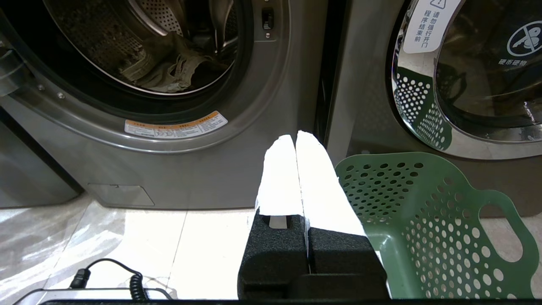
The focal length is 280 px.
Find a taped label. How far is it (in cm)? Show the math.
Position in the image: (194, 128)
Edges: (125, 132), (227, 121)
Size in pixels = sqrt((227 - 125)^2 + (132 - 121)^2) = 103 px
True size: about 24.4 cm
Depth = focal length * true size / size in pixels = 280 * 24.4 / 103 = 66.3 cm
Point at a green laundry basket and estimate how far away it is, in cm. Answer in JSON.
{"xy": [416, 202], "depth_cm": 68.4}
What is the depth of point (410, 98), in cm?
48.6
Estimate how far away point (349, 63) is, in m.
0.477
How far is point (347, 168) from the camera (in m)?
0.611
